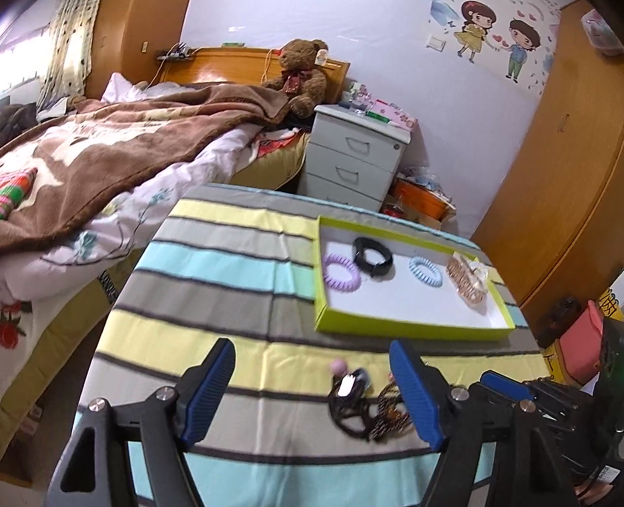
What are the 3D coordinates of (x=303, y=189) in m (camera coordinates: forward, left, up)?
(1.169, 0.037, 0.298)

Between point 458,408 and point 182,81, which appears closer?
point 458,408

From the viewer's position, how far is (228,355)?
101 millimetres

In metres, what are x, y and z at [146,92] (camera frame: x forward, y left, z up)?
(1.158, 1.050, 1.060)

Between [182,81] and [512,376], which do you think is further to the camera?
[182,81]

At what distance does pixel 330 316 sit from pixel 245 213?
0.664 ft

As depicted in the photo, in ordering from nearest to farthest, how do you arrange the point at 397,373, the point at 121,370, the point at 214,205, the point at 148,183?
the point at 397,373 < the point at 121,370 < the point at 214,205 < the point at 148,183

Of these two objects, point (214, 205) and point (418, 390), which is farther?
point (214, 205)

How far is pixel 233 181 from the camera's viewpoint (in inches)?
29.22

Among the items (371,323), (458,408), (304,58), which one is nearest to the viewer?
(458,408)

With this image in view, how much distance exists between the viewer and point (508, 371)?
0.239 m

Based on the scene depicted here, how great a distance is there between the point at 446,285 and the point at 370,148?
78.4 cm

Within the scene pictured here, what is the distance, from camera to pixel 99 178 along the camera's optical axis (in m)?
0.400

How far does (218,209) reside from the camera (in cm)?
34.3

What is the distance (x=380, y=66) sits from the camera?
3.681 ft

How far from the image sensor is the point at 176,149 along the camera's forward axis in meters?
0.622

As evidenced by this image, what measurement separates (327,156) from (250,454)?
1069mm

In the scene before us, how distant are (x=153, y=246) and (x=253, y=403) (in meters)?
0.208

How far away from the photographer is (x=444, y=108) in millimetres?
1118

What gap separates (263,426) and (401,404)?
0.121 metres

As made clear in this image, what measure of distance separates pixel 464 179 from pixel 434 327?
1387 mm

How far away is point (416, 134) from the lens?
49.34 inches

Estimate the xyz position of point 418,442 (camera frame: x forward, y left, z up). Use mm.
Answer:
(162, -92, -158)
